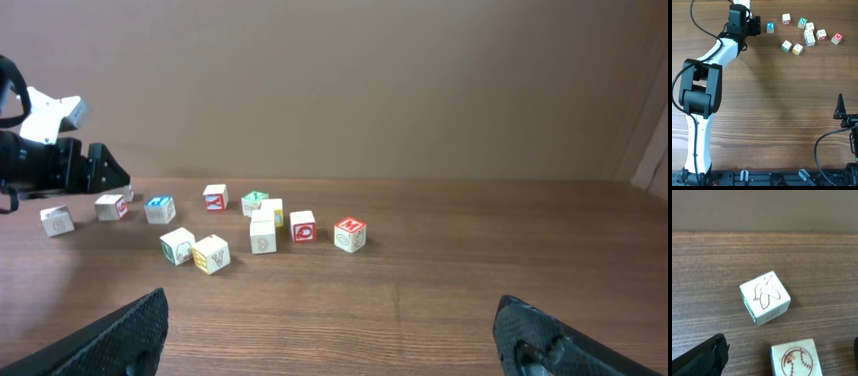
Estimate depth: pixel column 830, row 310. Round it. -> About 0.16 metres
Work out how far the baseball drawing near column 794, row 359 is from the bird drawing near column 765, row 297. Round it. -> About 0.05 metres
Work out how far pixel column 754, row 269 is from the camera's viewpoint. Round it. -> About 0.18 metres
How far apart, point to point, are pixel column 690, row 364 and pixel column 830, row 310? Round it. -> About 0.13 metres
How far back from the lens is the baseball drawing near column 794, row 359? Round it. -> About 0.11 metres
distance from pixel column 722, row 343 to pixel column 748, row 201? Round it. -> About 0.13 metres
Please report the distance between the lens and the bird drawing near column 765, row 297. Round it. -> About 0.13 metres
